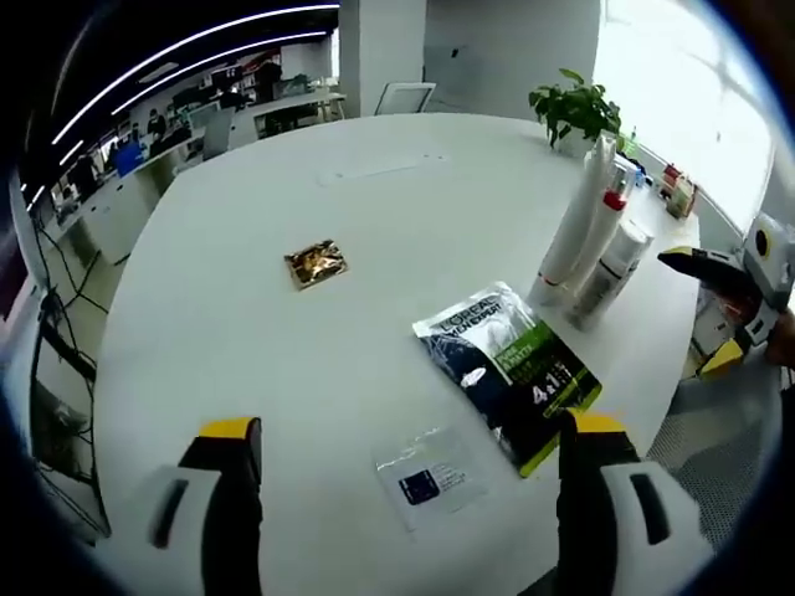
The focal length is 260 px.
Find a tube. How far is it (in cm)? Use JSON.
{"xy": [574, 230], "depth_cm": 18.2}
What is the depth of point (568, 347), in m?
0.216
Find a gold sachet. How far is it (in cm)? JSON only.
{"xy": [313, 262], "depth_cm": 28.9}
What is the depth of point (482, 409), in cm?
18.2
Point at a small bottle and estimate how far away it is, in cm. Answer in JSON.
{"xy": [615, 267], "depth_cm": 16.9}
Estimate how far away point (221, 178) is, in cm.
50.1
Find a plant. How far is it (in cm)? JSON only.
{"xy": [572, 112], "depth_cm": 55.6}
